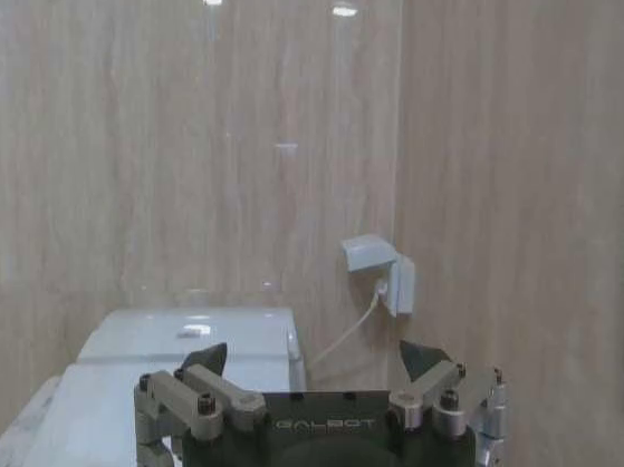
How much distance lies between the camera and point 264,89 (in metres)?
0.896

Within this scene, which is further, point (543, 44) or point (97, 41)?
point (97, 41)

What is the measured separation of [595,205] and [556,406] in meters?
0.177

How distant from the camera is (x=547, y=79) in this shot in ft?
1.480

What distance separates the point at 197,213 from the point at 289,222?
9.21 inches

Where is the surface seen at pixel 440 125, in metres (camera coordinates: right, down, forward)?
(0.251, -0.160, 0.721)

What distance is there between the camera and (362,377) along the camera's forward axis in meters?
0.973

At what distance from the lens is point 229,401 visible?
13.4 centimetres

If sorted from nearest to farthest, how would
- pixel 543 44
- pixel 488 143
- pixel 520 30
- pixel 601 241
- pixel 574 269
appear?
pixel 601 241 < pixel 574 269 < pixel 543 44 < pixel 520 30 < pixel 488 143

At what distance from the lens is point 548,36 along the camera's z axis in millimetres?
451

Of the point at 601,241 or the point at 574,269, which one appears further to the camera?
the point at 574,269

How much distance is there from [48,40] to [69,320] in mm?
503

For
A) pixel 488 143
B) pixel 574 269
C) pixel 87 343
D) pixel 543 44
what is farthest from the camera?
pixel 87 343

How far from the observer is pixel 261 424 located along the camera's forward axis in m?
0.130

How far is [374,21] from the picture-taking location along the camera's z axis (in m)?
0.916

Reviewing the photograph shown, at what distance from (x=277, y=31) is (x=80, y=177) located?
1.791 ft

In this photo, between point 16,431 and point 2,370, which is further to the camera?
point 2,370

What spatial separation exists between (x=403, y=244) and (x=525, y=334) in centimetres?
43.4

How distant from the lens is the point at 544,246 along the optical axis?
44.7 cm

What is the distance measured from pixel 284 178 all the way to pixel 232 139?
146 millimetres

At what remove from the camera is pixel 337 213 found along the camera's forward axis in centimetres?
94.9

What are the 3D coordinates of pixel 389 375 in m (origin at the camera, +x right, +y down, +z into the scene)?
(0.205, 0.284, 0.971)

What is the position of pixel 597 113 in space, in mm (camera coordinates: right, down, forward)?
(294, -93, 381)
